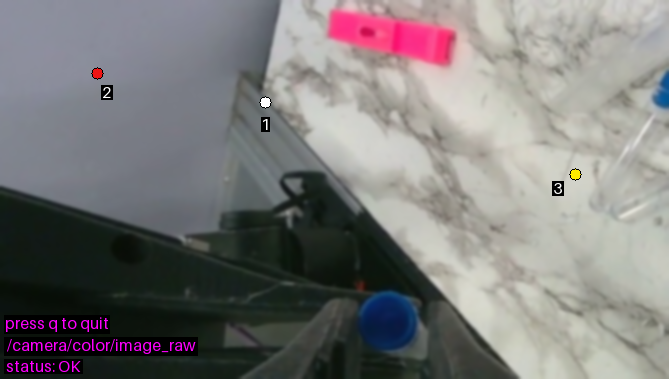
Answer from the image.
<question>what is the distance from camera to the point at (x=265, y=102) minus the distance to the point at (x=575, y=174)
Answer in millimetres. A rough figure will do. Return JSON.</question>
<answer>{"estimate_mm": 341}</answer>
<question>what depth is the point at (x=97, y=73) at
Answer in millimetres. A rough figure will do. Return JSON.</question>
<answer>{"estimate_mm": 639}</answer>
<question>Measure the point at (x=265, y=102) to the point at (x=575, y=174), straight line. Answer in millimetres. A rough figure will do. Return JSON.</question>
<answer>{"estimate_mm": 413}</answer>
